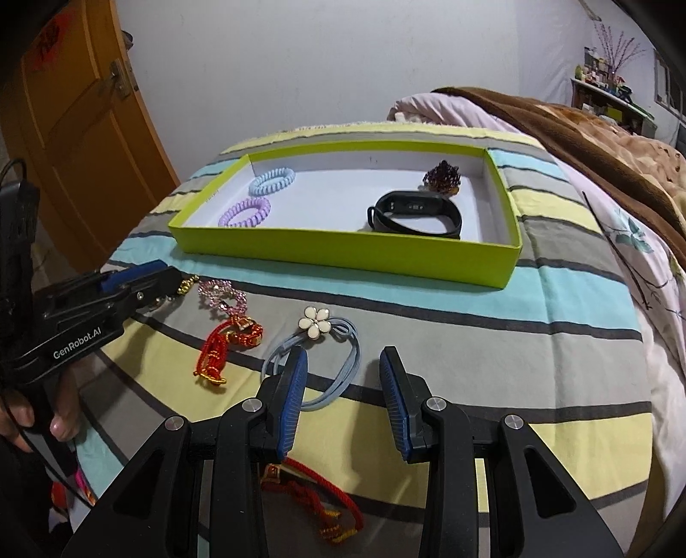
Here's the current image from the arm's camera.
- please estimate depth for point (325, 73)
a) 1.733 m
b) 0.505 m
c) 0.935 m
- c)
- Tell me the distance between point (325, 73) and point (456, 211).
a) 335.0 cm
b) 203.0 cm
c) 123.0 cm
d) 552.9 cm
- c)
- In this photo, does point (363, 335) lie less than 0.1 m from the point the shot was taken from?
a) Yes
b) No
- b)
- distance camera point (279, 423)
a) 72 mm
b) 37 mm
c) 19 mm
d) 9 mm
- a)
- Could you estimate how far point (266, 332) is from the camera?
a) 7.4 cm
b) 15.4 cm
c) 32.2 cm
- b)
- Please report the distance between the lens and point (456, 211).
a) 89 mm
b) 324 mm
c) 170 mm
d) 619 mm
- c)
